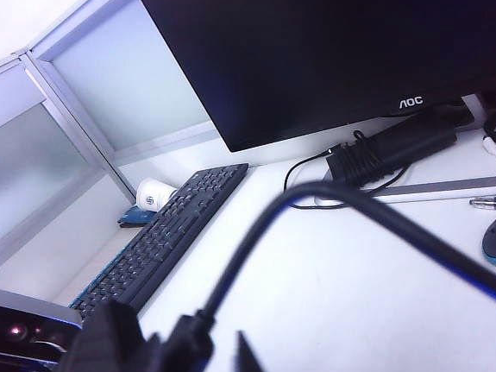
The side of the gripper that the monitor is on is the right.
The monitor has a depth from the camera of 17.8 inches.
